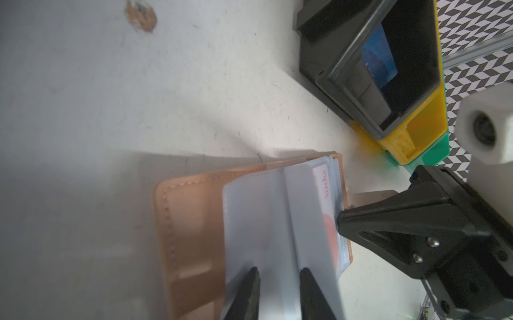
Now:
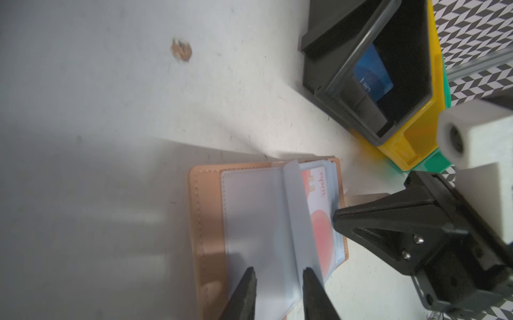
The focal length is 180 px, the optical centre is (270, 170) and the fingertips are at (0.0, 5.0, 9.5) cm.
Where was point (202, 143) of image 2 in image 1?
[177, 144]
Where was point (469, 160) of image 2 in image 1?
[502, 154]
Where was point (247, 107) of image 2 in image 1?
[235, 97]
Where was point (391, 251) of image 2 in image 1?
[400, 254]
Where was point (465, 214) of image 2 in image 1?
[482, 212]
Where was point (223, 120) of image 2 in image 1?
[204, 112]
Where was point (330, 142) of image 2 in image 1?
[329, 136]
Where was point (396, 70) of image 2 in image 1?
[402, 54]
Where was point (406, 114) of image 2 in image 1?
[412, 104]
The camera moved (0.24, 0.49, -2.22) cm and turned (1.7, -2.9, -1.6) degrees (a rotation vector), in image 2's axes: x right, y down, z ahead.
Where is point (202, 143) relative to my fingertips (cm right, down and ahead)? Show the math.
In image 1: (177, 144)
Lens distortion: small
Corrected for the turn = (177, 144) rotated by (-1.7, 2.9, 1.6) degrees = (189, 148)
Shift in x = 189 - 202 = -13 px
Pixels from centre = 189 - 270 = -81 px
Depth = (focal length * move right - pixels from centre * move ahead) / shift = (180 * 0.24 - (-81) * (-2.22)) / (-13) = (43.2 - 179.82) / (-13) = -136.62 / (-13) = 10.5 cm
Right of the camera = (x - centre x) * depth / focal length = (202 - 270) * 10.5 / 180 = -4.0 cm
Down from the camera = (y - centre y) * depth / focal length = (143 - 170) * 10.5 / 180 = -1.6 cm
Offset = (right, down, depth) - fingertips = (-4.0, -1.6, 10.5) - (0.0, 5.0, 9.5) = (-4.0, -6.6, 1.0) cm
If I closed now, would that point be between the fingertips? no
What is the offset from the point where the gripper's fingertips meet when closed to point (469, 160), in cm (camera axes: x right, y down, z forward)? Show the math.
In image 1: (502, 154)
Lens distortion: small
Corrected for the turn = (502, 154) rotated by (-1.7, 2.9, 1.6) degrees = (528, 165)
Shift in x = 528 - 469 = 59 px
Pixels from centre = 528 - 270 = 258 px
Depth = (focal length * move right - pixels from centre * move ahead) / shift = (180 * 0.24 - 258 * (-2.22)) / 59 = (43.2 - (-572.76)) / 59 = 615.96 / 59 = 10.4 cm
Right of the camera = (x - centre x) * depth / focal length = (469 - 270) * 10.4 / 180 = 11.5 cm
Down from the camera = (y - centre y) * depth / focal length = (160 - 170) * 10.4 / 180 = -0.6 cm
Offset = (right, down, depth) - fingertips = (11.5, -0.6, 10.4) - (0.0, 5.0, 9.5) = (11.5, -5.6, 0.9) cm
If I closed now, would that point be between the fingertips? no
